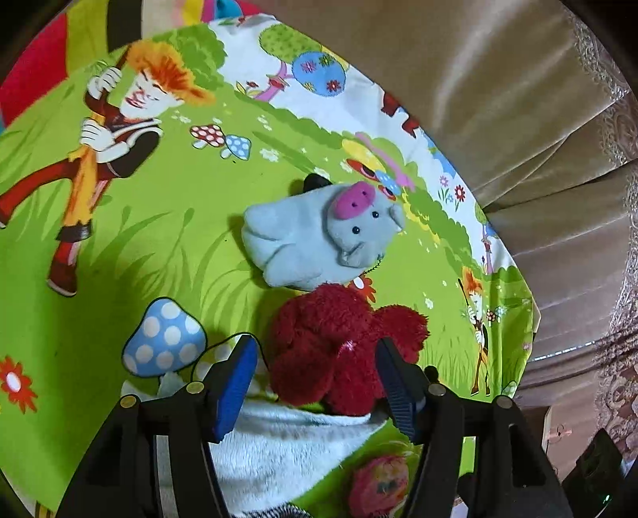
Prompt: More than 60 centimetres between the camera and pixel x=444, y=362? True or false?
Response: false

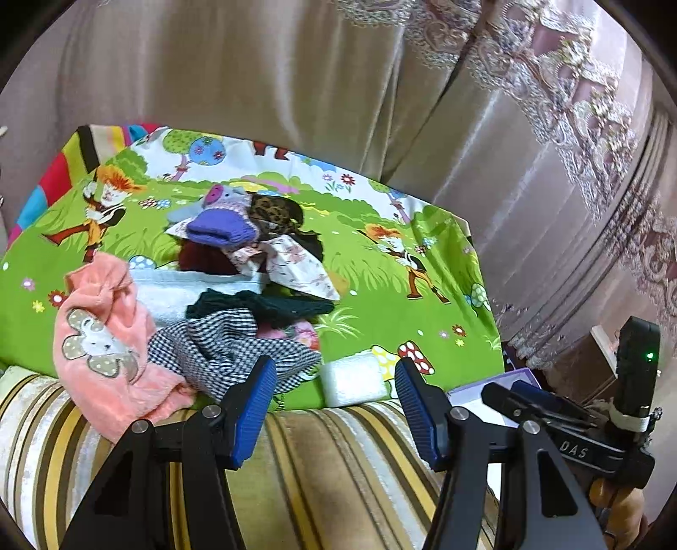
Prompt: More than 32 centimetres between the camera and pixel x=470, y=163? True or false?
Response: true

